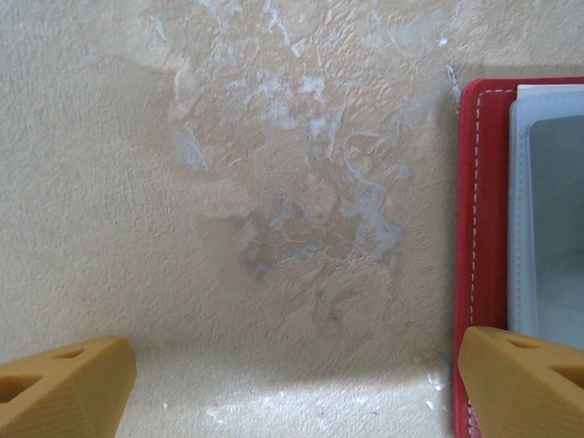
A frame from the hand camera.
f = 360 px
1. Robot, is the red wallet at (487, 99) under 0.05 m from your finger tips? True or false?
false
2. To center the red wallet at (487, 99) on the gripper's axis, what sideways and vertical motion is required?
right by 0.048 m, up by 0.060 m
